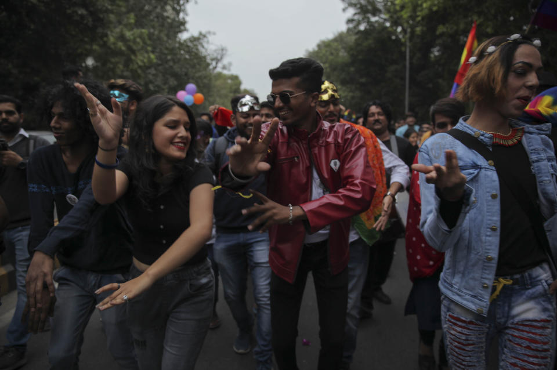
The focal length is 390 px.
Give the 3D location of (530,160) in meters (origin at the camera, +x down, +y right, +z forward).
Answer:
(-0.13, 1.29, 1.98)

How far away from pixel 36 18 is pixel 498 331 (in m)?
14.5

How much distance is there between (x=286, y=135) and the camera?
97.3 inches

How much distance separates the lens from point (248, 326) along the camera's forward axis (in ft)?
11.9

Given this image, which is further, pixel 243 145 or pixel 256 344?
pixel 256 344

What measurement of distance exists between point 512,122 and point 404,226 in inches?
81.4

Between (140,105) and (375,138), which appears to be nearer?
(140,105)

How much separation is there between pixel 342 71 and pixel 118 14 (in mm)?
18285

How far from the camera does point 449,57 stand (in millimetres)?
18984

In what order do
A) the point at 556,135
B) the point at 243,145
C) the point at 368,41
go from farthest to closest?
the point at 368,41, the point at 556,135, the point at 243,145

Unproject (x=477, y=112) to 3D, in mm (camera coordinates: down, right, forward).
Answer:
(-390, 1068, 2076)

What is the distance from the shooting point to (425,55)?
86.6 ft

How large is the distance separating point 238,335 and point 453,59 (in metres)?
18.9

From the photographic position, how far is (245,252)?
3.58 meters

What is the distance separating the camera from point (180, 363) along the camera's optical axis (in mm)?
2178

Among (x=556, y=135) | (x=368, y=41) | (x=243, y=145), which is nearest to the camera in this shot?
(x=243, y=145)

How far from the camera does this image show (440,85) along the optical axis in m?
24.0

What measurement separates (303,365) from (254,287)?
0.81 meters

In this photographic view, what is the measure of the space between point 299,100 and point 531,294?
159cm

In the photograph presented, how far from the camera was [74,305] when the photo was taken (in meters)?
2.35

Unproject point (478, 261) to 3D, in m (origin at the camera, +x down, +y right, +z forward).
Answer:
(0.38, 1.00, 1.93)

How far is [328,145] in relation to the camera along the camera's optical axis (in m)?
2.43

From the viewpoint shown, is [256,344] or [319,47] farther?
[319,47]
